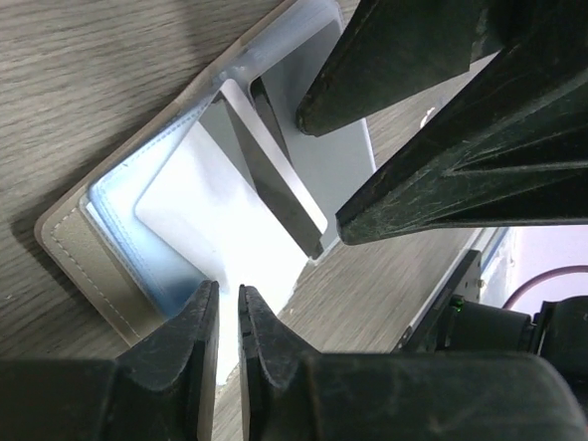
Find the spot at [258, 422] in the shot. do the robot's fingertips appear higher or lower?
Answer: The robot's fingertips are higher in the shot.
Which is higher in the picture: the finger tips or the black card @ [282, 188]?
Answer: In the picture, the black card @ [282, 188] appears higher than the finger tips.
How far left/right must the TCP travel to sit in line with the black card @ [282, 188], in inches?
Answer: About 0.8 inches right.
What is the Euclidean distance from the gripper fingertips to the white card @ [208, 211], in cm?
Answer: About 2.9 centimeters straight-line.
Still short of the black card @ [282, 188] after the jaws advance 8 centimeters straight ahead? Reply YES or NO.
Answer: NO
